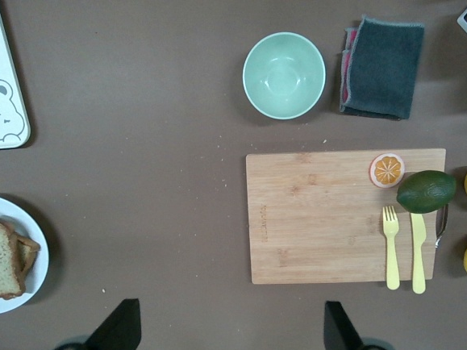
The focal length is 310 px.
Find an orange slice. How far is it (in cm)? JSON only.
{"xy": [386, 170], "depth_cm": 51.2}
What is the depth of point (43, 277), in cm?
57.3
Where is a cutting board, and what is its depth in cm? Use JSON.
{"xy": [345, 214], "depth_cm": 53.7}
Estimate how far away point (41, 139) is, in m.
0.539
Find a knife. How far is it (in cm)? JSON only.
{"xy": [418, 251], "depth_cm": 54.5}
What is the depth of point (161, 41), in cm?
49.5
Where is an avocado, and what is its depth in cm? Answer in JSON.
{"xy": [427, 190], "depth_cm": 46.3}
